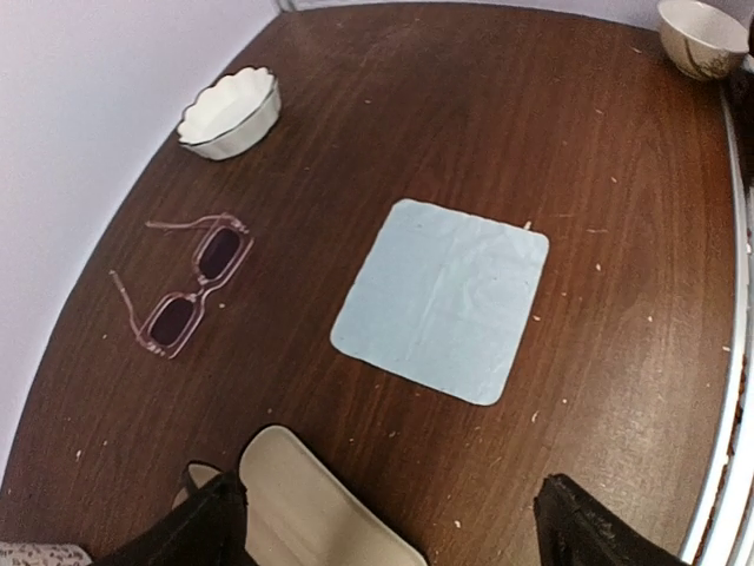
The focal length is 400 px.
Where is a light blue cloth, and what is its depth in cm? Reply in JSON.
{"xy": [436, 309], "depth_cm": 28.9}
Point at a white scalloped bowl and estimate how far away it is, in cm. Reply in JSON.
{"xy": [233, 112], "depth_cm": 45.3}
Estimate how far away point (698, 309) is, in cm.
23.3
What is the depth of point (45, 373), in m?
0.390
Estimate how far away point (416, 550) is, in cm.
22.4
